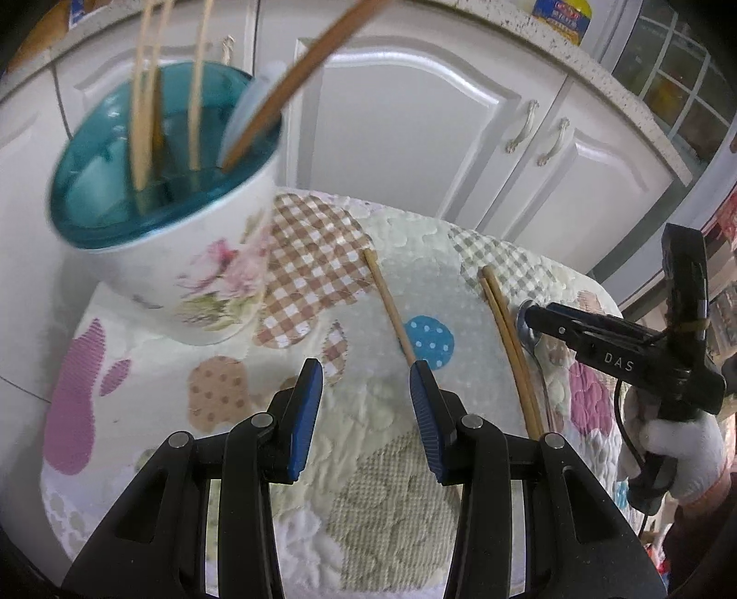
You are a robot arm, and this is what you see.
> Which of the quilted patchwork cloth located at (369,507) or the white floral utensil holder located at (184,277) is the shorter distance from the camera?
The white floral utensil holder
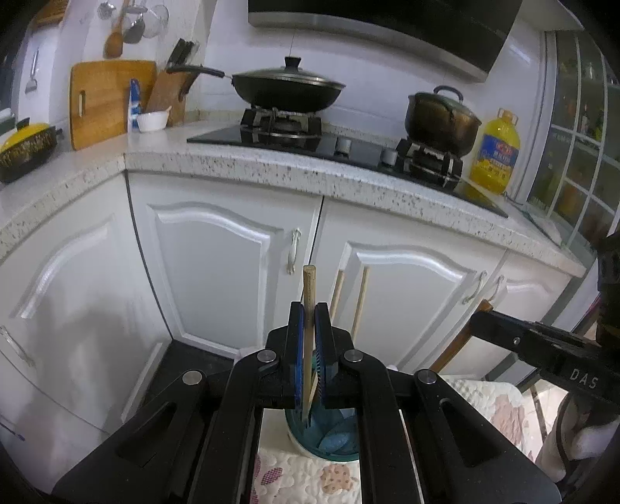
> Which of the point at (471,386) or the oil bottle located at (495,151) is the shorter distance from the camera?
The point at (471,386)
